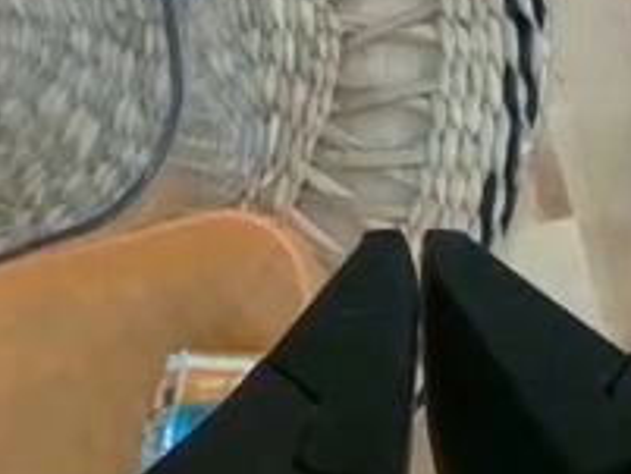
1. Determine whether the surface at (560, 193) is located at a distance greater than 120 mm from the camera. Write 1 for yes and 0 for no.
1
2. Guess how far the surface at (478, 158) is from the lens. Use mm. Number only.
291
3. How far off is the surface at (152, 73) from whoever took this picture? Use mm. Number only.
313
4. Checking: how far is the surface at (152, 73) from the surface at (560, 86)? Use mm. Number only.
123
